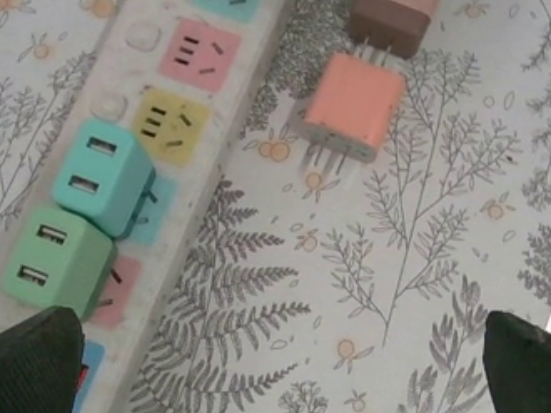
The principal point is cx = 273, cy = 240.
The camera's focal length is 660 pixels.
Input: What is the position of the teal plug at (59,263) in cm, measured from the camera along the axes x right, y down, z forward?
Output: (-8.5, 0.9, 26.0)
